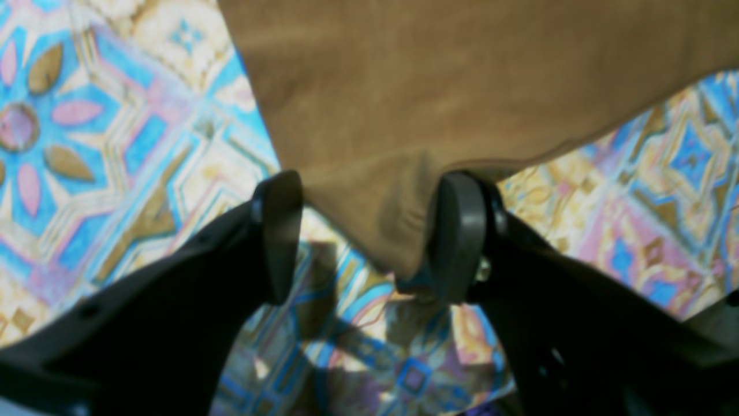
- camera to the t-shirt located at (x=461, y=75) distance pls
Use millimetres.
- 148 mm.
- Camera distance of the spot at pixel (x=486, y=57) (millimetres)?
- 151 mm.
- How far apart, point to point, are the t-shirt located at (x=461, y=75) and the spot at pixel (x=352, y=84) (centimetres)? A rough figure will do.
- 5 cm.
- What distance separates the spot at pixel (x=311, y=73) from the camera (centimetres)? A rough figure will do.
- 13 cm.
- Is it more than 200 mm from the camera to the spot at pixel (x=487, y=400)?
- No.
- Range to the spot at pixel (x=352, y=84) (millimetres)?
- 136 mm.
